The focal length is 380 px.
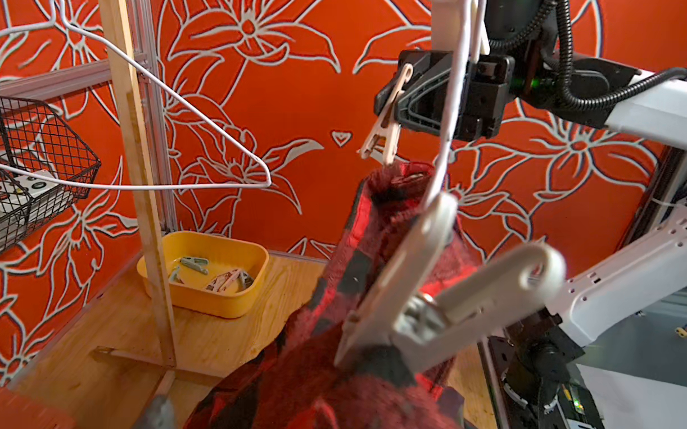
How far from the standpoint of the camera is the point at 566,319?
55.7cm

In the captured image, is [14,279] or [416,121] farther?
[14,279]

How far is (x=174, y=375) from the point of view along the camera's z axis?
560 mm

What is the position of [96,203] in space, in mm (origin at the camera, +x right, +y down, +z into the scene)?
(-500, -21, 687)

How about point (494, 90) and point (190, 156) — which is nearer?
point (494, 90)

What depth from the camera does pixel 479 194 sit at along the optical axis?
84.8 centimetres

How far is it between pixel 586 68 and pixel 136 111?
0.45 metres

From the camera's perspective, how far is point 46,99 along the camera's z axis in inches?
20.20

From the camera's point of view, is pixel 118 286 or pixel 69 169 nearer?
pixel 69 169

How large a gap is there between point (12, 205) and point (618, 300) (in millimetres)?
742

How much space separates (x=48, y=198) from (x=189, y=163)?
489 mm

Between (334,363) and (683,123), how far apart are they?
18.67 inches

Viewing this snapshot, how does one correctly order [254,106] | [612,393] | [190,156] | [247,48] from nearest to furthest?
[612,393] < [247,48] < [254,106] < [190,156]

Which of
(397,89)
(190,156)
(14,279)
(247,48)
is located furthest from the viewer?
(190,156)

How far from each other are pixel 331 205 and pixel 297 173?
108mm

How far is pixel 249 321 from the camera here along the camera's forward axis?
2.251 feet

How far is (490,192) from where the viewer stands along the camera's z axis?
84.4 cm

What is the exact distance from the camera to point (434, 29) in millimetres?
356

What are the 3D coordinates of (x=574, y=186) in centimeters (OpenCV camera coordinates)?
(42.8, -5.2, 82.3)

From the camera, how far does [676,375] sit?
72.3 cm

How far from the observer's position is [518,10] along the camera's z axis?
38.0 cm

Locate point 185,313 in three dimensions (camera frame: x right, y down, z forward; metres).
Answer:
(-0.302, 0.177, 0.680)

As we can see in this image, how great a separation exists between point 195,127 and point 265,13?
29.1cm
